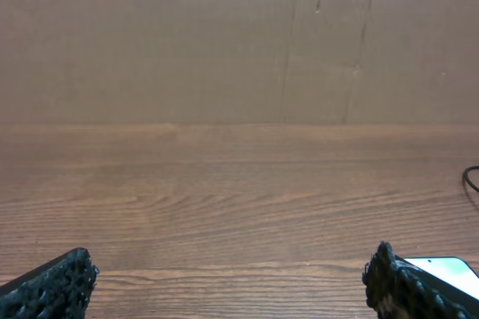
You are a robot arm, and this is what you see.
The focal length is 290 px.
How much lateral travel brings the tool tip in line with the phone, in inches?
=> right by 9 in
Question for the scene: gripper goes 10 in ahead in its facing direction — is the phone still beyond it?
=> no
